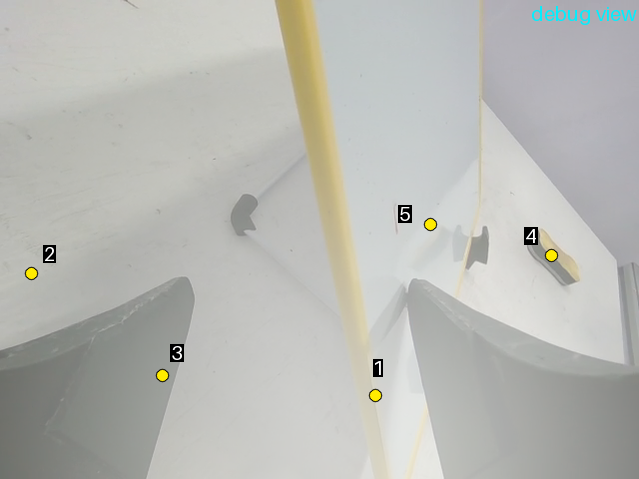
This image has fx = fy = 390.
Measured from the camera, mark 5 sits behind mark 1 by 6 cm.
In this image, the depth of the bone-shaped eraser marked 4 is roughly 45 cm.
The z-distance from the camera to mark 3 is 12 cm.
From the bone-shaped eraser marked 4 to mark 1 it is 41 cm.
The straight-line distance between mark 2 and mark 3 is 7 cm.
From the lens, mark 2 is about 14 cm away.
